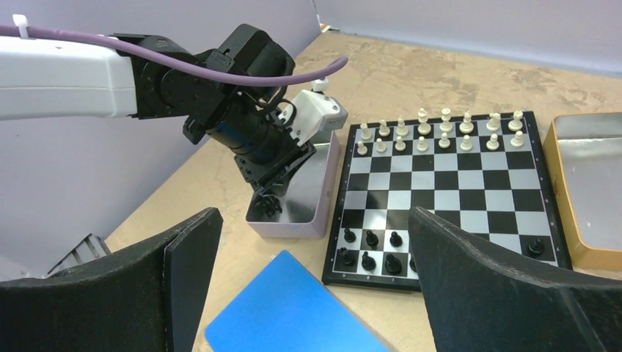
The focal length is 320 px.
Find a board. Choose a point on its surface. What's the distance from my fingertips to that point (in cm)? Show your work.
Where the fingertips would meet: pixel (313, 213), depth ≈ 15.0 cm
Board: pixel (483, 187), depth ≈ 42.3 cm
Ahead = object depth - fingertip depth = 42.3 - 15.0 = 27.3 cm
Right of the fingertips ≈ 22.3 cm
Down from the fingertips ≈ -0.7 cm
Straight-line distance = √(ahead² + right² + down²) = √(27.3² + 22.3² + (-0.7)²) = 35.3 cm
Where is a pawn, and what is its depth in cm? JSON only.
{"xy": [422, 146], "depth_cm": 48.8}
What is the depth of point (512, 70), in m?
0.548
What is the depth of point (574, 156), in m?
0.420
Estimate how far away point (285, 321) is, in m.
0.409
